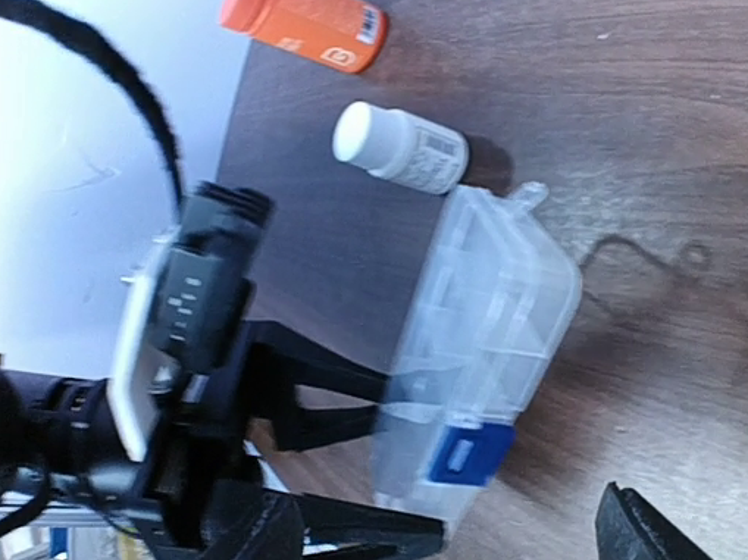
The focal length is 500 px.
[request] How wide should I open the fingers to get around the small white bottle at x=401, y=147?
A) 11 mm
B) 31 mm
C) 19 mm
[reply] B)
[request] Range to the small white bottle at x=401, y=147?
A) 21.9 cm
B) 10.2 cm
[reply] A)
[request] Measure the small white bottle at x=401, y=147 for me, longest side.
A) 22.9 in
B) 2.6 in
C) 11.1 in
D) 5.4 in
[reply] B)
